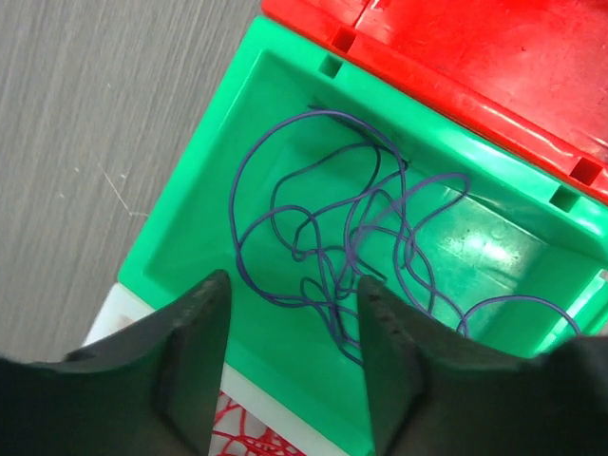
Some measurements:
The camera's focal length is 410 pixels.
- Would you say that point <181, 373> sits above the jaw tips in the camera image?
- No.
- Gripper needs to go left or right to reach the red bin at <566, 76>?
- Right for the red bin at <566, 76>.
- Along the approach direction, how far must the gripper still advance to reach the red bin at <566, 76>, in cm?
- Looks like 9.8 cm.
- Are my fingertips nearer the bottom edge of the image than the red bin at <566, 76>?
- Yes.
